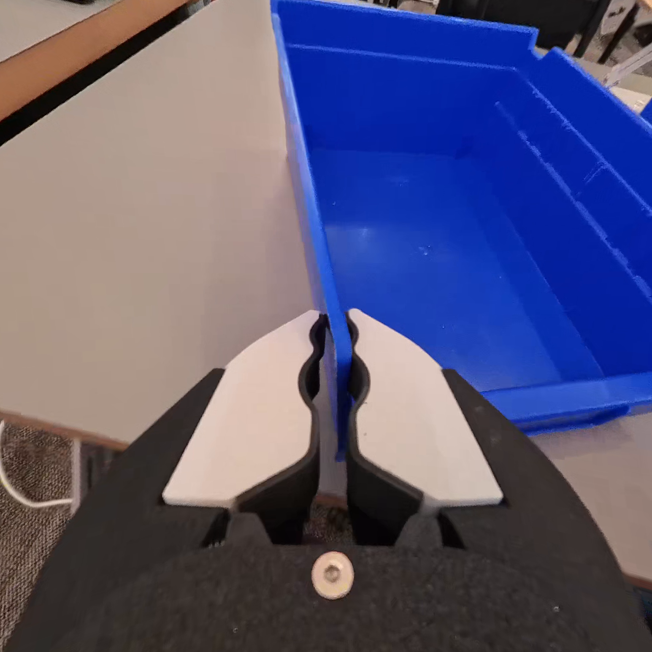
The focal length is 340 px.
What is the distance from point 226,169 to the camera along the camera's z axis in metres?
0.298

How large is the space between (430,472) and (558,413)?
0.109m

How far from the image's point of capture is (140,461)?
0.229 feet

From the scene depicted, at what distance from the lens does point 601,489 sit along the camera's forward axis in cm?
17.7

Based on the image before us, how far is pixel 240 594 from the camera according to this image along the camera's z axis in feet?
0.151

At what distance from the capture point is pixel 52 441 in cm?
81.4

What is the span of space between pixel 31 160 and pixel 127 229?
0.357 feet

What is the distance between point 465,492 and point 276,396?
0.155 ft

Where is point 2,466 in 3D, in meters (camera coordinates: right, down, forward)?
(-0.713, 0.317, 0.772)

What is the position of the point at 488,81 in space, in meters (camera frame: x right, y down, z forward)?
(0.140, -0.206, 0.292)

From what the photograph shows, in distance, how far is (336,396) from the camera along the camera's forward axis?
12.2cm

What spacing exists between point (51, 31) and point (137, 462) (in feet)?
1.491

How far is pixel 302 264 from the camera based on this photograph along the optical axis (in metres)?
0.247

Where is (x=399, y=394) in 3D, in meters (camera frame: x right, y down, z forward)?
(0.019, 0.018, 0.085)

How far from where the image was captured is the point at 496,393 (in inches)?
5.59

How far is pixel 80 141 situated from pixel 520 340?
1.241ft

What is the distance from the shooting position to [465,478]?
64mm

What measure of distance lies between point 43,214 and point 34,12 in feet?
0.870
